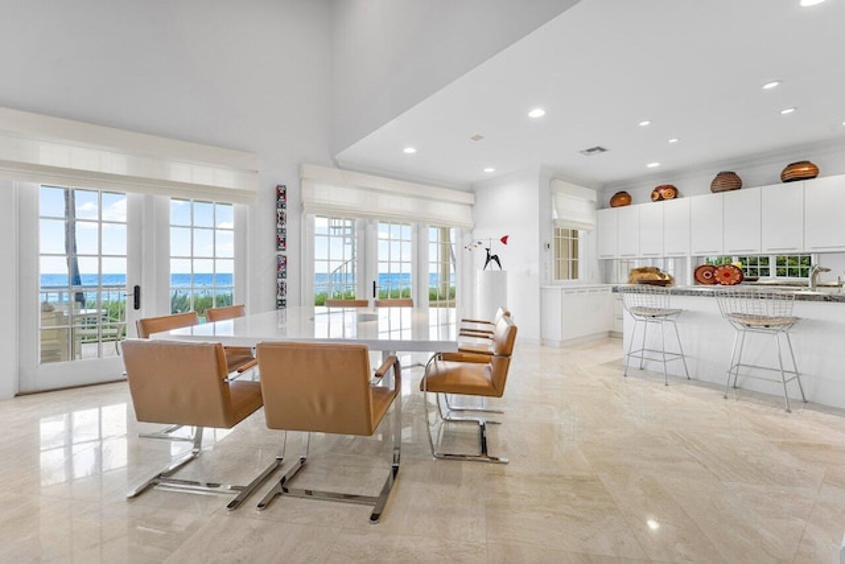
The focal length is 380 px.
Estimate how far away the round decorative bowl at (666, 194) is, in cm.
573.0
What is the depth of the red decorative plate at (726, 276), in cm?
412.9
